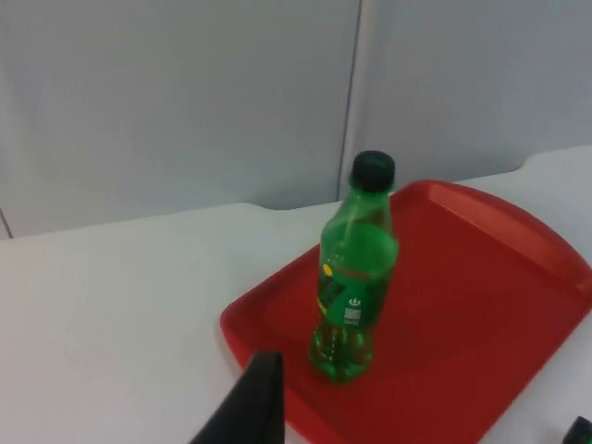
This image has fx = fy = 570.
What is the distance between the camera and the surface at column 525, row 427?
Approx. 20.1 in.
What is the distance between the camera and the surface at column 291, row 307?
Approx. 23.2 in.
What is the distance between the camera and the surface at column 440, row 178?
Approx. 31.2 in.
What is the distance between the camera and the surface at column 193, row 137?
Approx. 24.5 in.
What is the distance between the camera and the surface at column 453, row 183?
Approx. 28.3 in.
